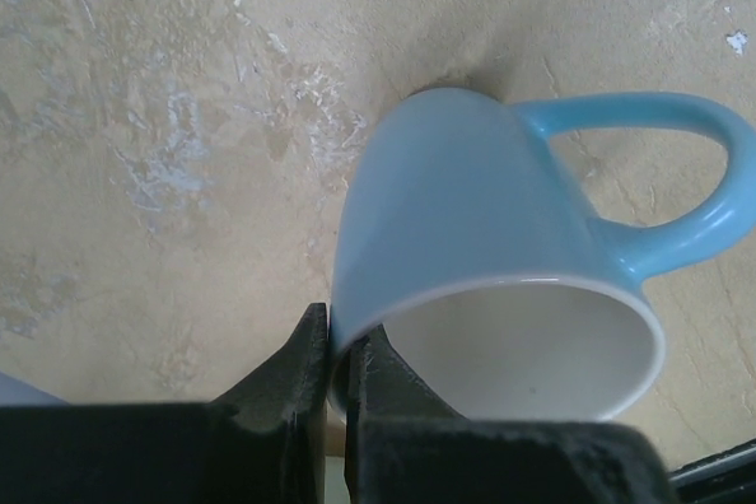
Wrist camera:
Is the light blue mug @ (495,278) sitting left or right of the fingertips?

right

